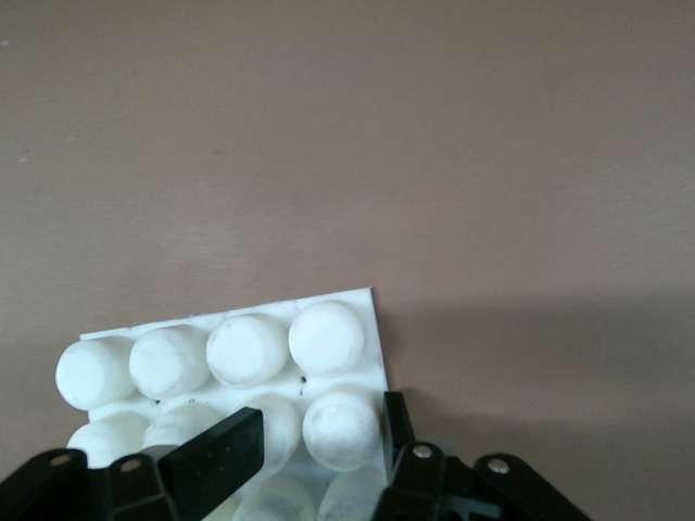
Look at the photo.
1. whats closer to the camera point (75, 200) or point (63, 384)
Going with point (63, 384).
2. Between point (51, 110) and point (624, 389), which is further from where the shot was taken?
Looks like point (51, 110).
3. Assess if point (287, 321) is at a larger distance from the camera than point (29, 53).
Nope
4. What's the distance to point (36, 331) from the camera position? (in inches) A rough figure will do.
Roughly 8 inches from the viewpoint.
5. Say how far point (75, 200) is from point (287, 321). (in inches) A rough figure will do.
Estimated: 5 inches.
